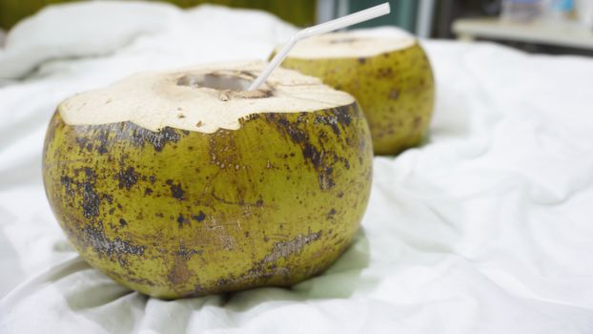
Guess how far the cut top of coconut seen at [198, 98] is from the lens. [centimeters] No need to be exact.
35

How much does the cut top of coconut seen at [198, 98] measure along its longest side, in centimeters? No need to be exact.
15

